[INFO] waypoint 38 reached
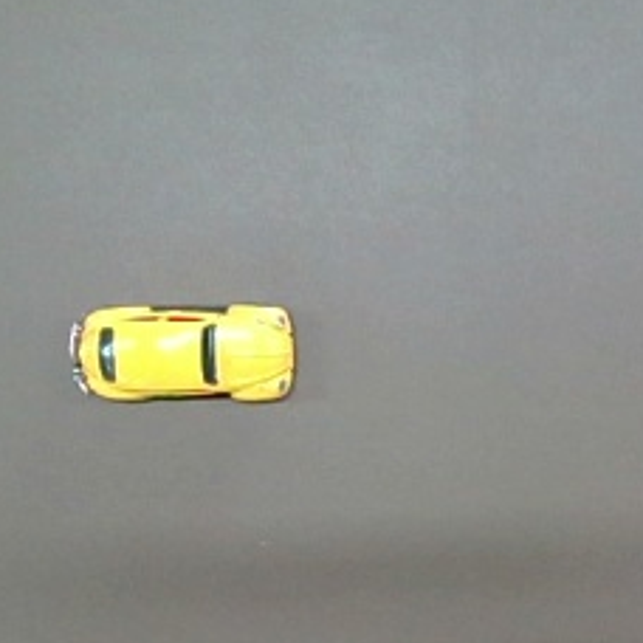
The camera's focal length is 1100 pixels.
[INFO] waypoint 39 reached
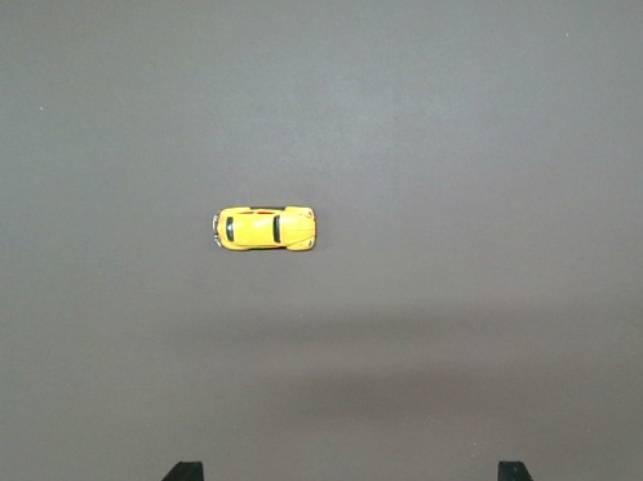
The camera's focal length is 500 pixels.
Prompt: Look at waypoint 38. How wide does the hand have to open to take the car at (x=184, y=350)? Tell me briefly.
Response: The car at (x=184, y=350) is approximately 43 mm in width.

